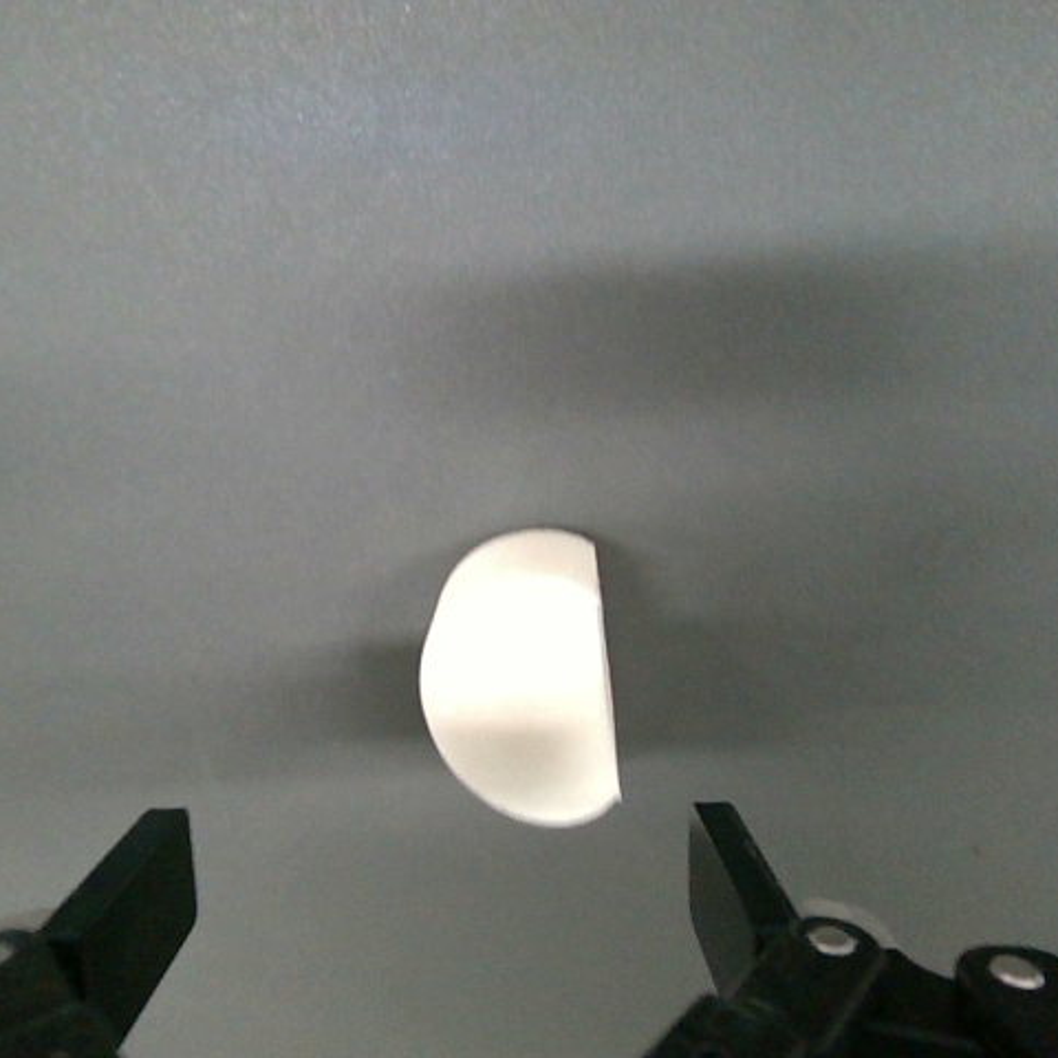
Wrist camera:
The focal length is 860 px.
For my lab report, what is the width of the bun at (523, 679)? 4.4 centimetres
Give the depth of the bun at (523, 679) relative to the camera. 19.1 centimetres
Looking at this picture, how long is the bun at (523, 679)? 6.7 centimetres
